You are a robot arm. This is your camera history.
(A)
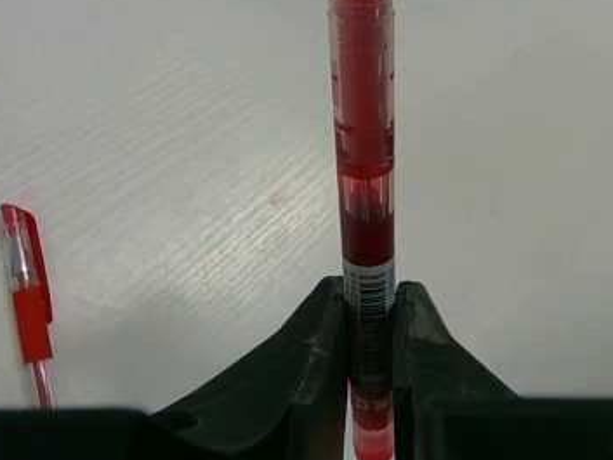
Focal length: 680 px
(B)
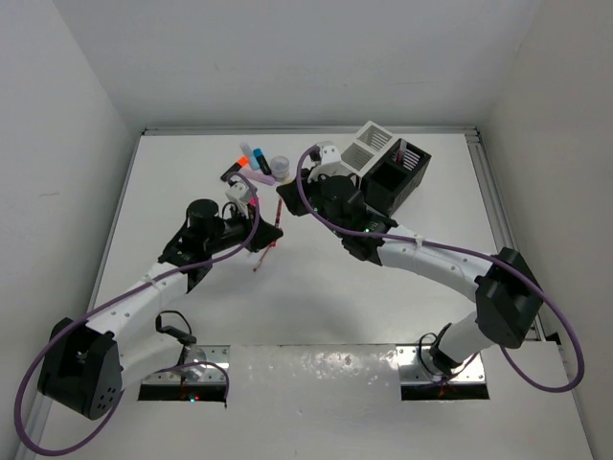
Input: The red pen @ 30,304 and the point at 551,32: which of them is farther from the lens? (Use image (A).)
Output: the point at 551,32
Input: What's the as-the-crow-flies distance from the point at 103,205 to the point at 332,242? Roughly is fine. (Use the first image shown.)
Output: 11cm
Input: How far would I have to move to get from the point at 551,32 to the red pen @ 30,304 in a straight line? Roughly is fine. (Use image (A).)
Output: 36cm
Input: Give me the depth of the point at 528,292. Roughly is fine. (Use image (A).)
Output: 37cm
